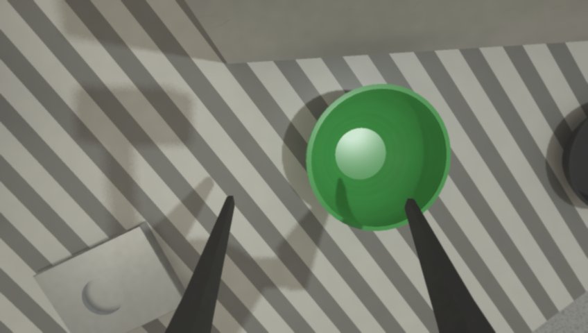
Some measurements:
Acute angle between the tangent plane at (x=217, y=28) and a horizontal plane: 90 degrees
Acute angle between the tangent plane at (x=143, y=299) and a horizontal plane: 0 degrees
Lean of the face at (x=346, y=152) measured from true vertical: 90 degrees
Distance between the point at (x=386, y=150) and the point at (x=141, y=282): 18.7 centimeters
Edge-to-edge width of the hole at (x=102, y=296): 2.6 centimeters
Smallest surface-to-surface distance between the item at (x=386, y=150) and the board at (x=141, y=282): 11.3 centimeters
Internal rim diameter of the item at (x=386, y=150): 7.9 centimeters
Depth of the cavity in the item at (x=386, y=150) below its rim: 3.6 centimeters
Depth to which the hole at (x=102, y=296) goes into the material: 0.3 centimeters
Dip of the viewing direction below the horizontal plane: 81 degrees
